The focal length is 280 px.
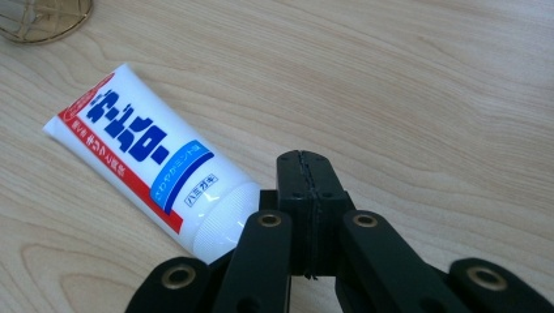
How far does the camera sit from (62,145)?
16.6 centimetres

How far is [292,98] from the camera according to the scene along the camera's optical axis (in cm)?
17.4

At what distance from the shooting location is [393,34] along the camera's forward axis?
19.6cm

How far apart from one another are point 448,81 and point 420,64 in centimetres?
2.1

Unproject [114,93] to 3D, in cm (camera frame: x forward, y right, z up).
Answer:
(15.3, -8.8, 3.5)

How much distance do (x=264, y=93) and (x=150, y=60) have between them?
85 mm

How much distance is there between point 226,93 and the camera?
0.18 meters

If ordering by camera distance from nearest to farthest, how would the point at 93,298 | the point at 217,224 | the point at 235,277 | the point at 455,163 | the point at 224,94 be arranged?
the point at 235,277
the point at 217,224
the point at 93,298
the point at 455,163
the point at 224,94

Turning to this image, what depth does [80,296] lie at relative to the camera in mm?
128

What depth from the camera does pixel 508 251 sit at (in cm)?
12.9

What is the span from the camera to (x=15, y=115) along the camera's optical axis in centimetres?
17.8

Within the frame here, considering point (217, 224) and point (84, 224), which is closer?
point (217, 224)

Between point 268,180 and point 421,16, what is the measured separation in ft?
0.55

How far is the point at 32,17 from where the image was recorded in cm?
19.1

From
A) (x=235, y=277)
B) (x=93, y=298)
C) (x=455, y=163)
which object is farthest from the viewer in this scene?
(x=455, y=163)

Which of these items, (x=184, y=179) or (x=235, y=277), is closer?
(x=235, y=277)

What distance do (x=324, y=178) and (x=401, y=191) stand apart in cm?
7.4

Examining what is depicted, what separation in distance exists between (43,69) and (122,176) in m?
0.12

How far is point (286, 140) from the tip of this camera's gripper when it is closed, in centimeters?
5.2

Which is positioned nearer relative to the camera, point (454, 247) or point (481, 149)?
point (454, 247)

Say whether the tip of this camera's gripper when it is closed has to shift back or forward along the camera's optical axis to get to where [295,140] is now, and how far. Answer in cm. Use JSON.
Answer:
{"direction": "forward", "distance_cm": 4.9}

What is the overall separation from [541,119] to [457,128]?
0.05 m

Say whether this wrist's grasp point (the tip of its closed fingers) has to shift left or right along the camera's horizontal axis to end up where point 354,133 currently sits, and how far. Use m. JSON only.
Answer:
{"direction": "right", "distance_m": 0.036}

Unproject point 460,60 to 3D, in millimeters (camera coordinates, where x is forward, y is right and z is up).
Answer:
(183, 120, 63)

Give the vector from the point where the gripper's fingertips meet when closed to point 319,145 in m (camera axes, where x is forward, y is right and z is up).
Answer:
(0.046, 0.015, 0.015)

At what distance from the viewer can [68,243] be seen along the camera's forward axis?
139 mm

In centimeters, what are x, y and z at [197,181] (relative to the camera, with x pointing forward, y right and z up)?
(12.8, -3.5, -1.1)
